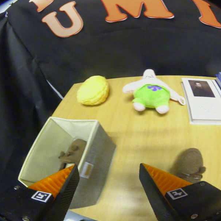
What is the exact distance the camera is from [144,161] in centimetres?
33.6

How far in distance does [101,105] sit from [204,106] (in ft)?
1.519

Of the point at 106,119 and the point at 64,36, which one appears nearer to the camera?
the point at 106,119

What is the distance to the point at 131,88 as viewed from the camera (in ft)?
1.496

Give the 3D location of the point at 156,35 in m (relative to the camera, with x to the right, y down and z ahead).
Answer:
(0.244, -0.460, 0.490)

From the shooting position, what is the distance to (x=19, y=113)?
74.9 centimetres

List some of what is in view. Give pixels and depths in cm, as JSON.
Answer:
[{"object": "open storage box", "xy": [97, 152], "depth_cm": 27.6}]

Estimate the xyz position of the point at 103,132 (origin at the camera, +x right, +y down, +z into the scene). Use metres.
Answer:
(-0.017, 0.065, 0.310)

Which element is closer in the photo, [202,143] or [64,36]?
[202,143]

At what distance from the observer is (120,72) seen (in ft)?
2.503

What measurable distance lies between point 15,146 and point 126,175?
867 millimetres

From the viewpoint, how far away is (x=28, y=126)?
81.2 centimetres

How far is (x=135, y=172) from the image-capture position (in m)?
0.319

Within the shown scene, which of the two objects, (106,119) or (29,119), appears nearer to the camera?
(106,119)

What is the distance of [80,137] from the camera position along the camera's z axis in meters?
0.410

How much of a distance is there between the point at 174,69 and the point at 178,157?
574 mm

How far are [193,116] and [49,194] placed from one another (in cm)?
44.8

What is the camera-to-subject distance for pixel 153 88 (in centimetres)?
40.6
